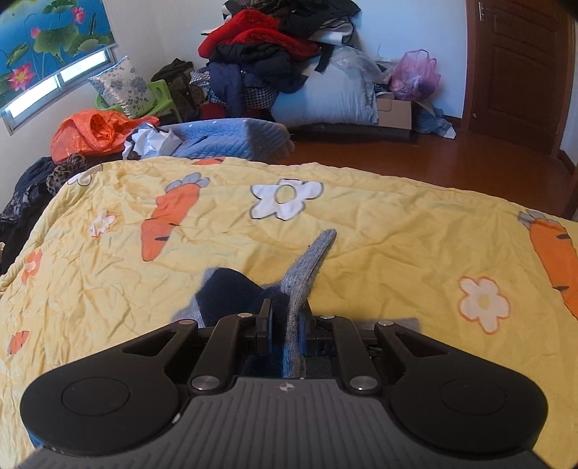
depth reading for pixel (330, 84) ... 1255 millimetres
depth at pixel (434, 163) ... 1301 millimetres
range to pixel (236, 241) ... 328 millimetres
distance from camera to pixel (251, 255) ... 309 millimetres
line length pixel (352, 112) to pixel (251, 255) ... 1315 millimetres
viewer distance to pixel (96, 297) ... 314 millimetres
